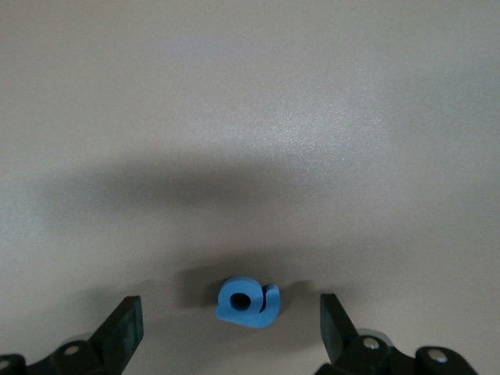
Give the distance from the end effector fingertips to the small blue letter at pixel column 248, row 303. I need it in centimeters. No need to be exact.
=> 1
